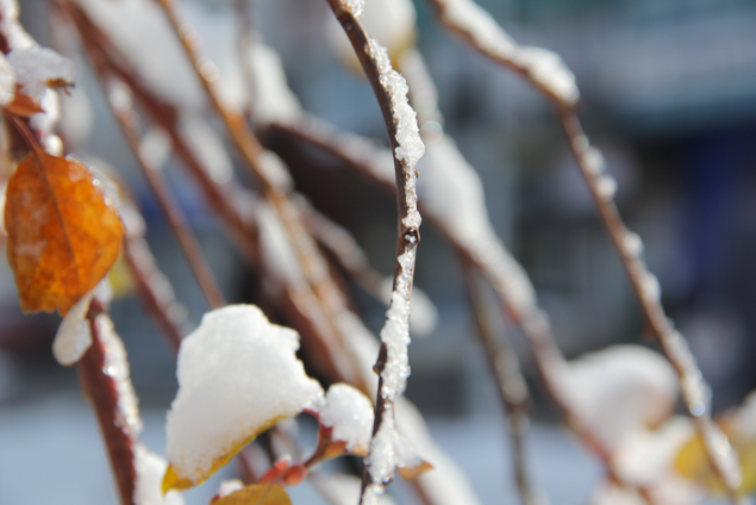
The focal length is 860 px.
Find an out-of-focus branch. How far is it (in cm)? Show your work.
Position in the image: (654, 310)
Edge pixels: (564, 110), (743, 499)
Span in the image = sqrt((743 - 564)**2 + (499 - 110)**2) = 428 px
Real span ~ 13.9 cm
Distance = focal length * real span / span in the image = 860 * 13.9 / 428 = 27.9 cm
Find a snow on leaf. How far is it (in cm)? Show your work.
Position in the image: (232, 391)
Edge pixels: (166, 488), (275, 326)
Span in the image = sqrt((275 - 166)**2 + (488 - 326)**2) = 195 px
Real span ~ 4.2 cm
Distance = focal length * real span / span in the image = 860 * 4.2 / 195 = 18.5 cm
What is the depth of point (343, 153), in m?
0.369
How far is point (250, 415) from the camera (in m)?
0.180
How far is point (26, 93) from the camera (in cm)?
17.2
